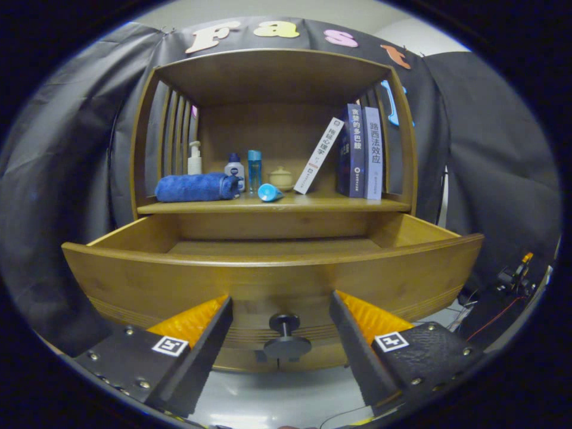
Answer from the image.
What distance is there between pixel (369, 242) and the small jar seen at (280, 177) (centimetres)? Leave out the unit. 30
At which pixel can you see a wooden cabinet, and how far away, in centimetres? (277, 77), 39 centimeters
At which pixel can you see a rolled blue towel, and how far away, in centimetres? (196, 187), 35 centimeters
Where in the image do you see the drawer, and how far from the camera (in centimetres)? (271, 280), 14 centimeters
